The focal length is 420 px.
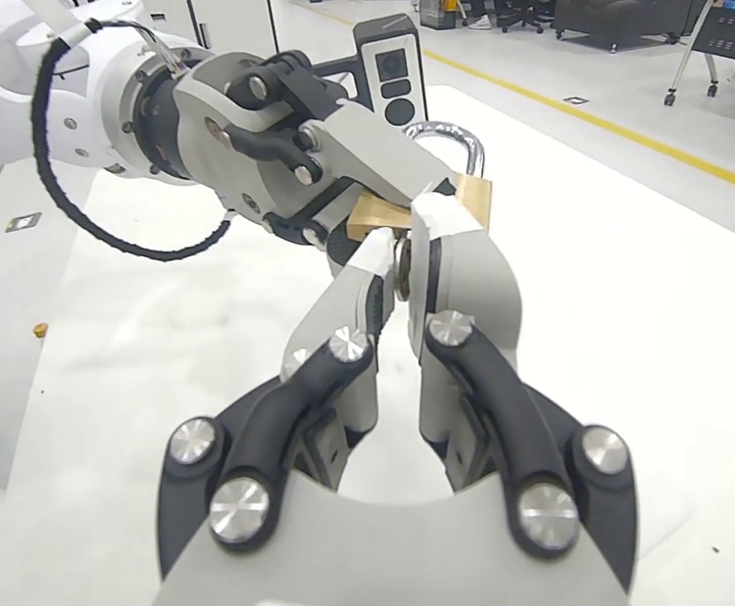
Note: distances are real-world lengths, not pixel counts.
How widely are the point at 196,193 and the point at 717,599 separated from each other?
1.837 feet

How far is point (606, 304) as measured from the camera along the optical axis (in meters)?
0.318

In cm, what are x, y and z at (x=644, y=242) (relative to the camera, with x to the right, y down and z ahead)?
(25.3, -5.3, 36.3)

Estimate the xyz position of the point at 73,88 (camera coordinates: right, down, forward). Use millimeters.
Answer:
(-146, -105, 192)

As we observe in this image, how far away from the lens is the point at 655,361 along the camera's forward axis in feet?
0.917

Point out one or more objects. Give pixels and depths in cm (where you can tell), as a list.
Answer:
- key (402, 273): 12.1 cm
- steel shackle (447, 132)
- lock (474, 196)

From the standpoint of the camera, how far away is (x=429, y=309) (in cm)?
10.4

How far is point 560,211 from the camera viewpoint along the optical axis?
16.01 inches

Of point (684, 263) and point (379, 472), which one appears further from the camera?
point (684, 263)

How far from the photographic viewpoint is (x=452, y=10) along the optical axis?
4.057 meters

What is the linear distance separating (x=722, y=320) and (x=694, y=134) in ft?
7.839

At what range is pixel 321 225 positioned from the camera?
0.162 meters

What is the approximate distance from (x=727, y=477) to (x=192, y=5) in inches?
98.86

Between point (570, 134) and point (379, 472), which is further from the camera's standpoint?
point (570, 134)

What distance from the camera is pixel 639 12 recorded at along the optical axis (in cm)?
293.4

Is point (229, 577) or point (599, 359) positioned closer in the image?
point (229, 577)

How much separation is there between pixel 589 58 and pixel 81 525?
13.133ft

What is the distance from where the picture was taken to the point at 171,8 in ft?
6.036
